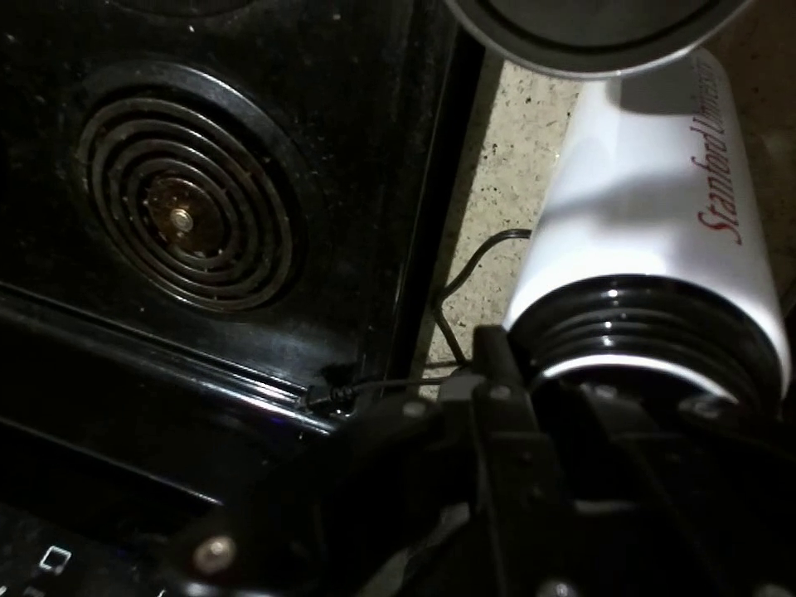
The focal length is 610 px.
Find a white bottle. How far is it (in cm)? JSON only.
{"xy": [645, 297], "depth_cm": 14.3}
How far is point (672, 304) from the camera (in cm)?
14.1
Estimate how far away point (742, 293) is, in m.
0.144
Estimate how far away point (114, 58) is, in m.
0.340
